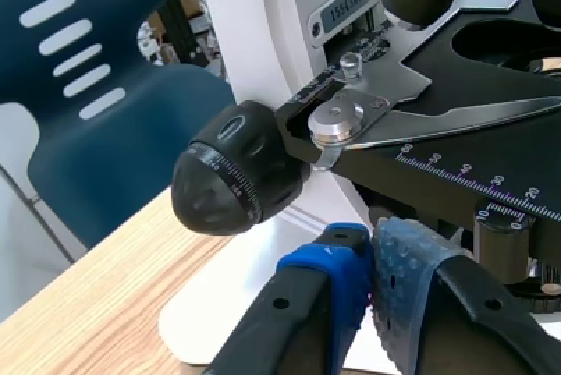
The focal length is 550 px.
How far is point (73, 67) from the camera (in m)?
1.089
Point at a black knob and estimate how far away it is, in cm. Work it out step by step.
Location: (237, 177)
Edges: (202, 129), (261, 220)
Apparent size = sqrt((261 - 202)**2 + (220 - 129)**2) = 108 px
True size ~ 4.8 cm
Depth = focal length * true size / apparent size = 550 * 4.8 / 108 = 24.4 cm
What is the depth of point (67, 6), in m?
1.021
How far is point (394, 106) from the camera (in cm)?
17.6
